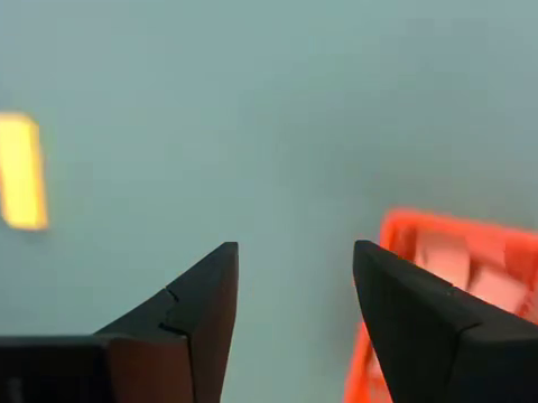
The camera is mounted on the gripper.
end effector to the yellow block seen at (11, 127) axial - 19.8 cm.
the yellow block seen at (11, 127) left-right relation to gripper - Left.
